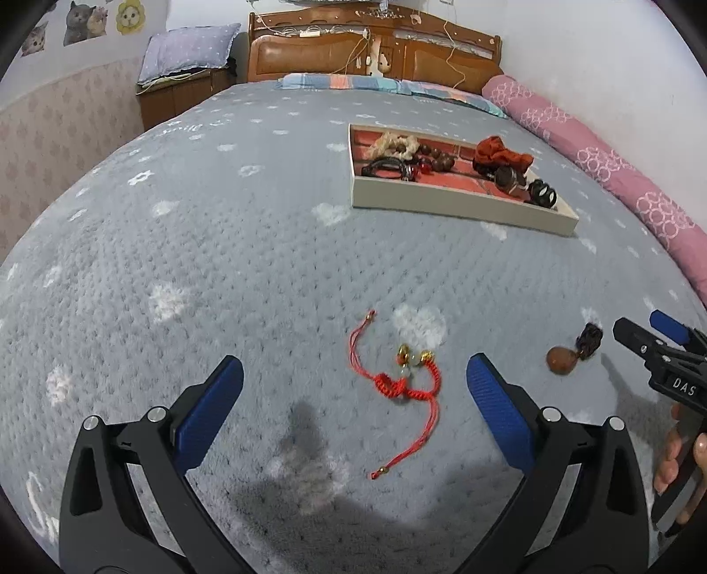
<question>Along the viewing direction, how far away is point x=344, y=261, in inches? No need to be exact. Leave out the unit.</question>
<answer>9</answer>
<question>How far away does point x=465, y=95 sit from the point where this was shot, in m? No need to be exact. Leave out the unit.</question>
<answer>1.23</answer>
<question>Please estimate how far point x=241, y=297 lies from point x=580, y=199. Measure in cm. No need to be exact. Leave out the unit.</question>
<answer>67</answer>
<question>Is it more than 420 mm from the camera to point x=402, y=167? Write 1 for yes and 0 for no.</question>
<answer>0</answer>
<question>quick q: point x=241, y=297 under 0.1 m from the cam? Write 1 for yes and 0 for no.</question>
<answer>0</answer>
